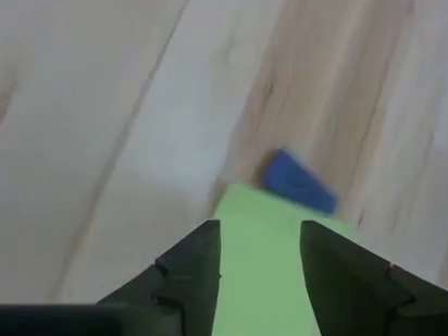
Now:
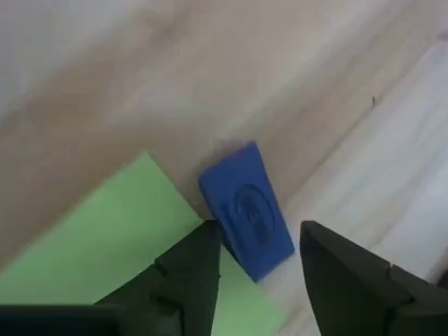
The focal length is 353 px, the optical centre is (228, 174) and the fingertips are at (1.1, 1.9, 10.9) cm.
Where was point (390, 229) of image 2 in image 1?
[428, 155]
